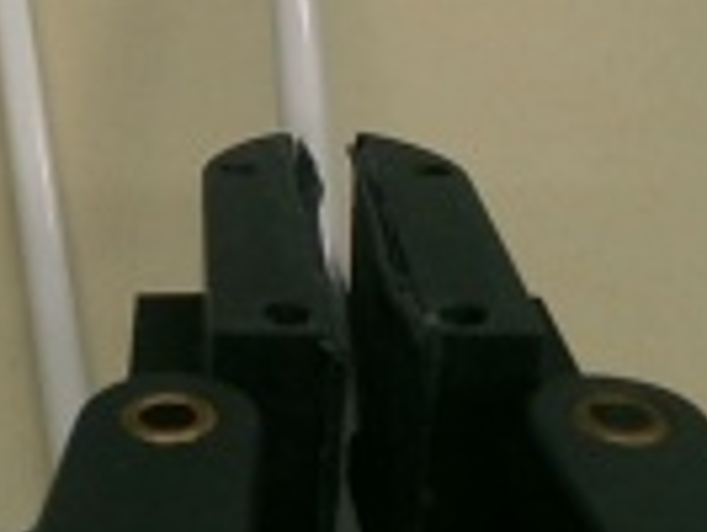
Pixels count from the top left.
The point at (252, 23) has a depth from the camera of 20.5 cm.
The point at (156, 497) appears at a camera distance of 6.4 cm.
The distance between the camera and the point at (279, 412) comes out to 8.0 cm.
As for the point at (491, 497) and the point at (688, 380), the farther away is the point at (688, 380).
Measured in 3D, the distance from the point at (252, 492) to the point at (491, 497) is 2.2 cm.
The segment joining the point at (279, 412) and the point at (252, 23) has a length of 13.7 cm.
Between the point at (688, 380) and the point at (140, 369), the distance is 11.3 cm.
The distance between the lens and the point at (140, 369) is 8.4 cm.
